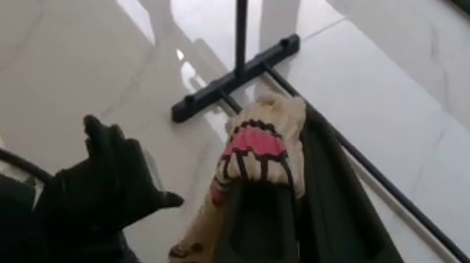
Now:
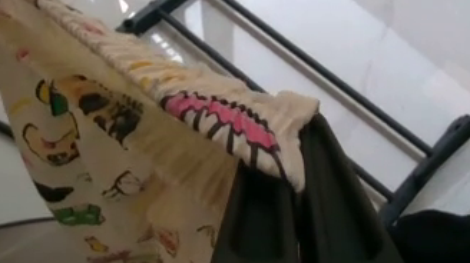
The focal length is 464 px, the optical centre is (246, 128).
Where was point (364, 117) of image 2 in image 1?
[411, 224]
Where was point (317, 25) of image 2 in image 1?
[372, 121]
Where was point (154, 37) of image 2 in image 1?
[208, 116]
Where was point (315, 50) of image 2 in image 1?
[368, 147]
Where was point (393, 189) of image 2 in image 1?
out of view
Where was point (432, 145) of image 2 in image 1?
out of view
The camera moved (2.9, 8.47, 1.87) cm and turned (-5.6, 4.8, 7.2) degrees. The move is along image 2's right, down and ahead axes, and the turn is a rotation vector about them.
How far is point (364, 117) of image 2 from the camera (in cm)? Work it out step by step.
Same point in image 1: (411, 224)
Lens distortion: small
Corrected for the turn = (411, 224) rotated by (5.6, -4.8, -7.2) degrees = (374, 158)
Parallax in y = 158 - 117 = 41 px
Pixels from centre = 158 - 128 = 30 px
Depth = (focal length × move down - pixels from centre × move ahead) / parallax = (464 × 8.47 - 30 × 1.87) / 41 = (3930.08 - 56.1) / 41 = 3873.98 / 41 = 94.5 cm
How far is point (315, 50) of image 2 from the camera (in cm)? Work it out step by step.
Same point in image 1: (368, 147)
Lens distortion: small
Corrected for the turn = (368, 147) rotated by (5.6, -4.8, -7.2) degrees = (326, 89)
Parallax in y = 89 - 50 = 39 px
Pixels from centre = 89 - 128 = -39 px
Depth = (focal length × move down - pixels from centre × move ahead) / parallax = (464 × 8.47 - (-39) × 1.87) / 39 = (3930.08 - (-72.93)) / 39 = 4003.01 / 39 = 102.6 cm
